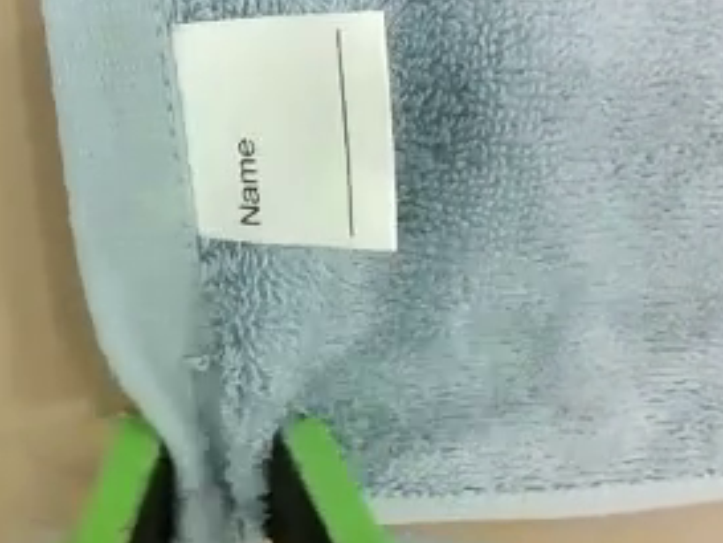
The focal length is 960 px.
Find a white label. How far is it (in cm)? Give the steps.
Location: (287, 94)
Endpoints: (278, 16), (292, 243)
Apparent size = sqrt((292 - 278)^2 + (243 - 16)^2) = 227 px
Real size ≈ 3.3 cm
Depth = focal length * real size / apparent size = 960 * 3.3 / 227 = 14.0 cm
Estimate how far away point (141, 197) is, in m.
0.14
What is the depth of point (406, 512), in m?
0.16
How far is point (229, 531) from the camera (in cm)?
14.6
